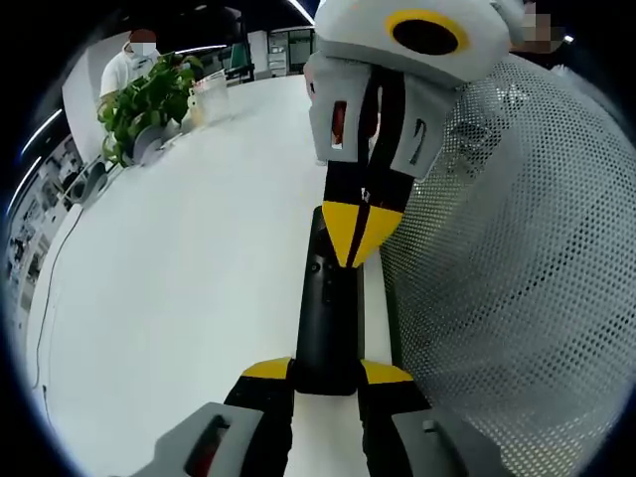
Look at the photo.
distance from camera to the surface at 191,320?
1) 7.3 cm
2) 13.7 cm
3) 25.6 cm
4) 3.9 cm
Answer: 2)
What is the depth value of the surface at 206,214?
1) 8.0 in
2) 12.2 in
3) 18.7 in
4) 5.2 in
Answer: 1)
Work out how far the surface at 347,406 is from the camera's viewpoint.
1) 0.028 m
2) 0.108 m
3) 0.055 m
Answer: 2)
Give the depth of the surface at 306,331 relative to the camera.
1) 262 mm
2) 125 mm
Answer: 2)
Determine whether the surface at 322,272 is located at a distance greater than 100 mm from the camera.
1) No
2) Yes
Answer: 2)
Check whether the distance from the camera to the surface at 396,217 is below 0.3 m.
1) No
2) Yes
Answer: 2)
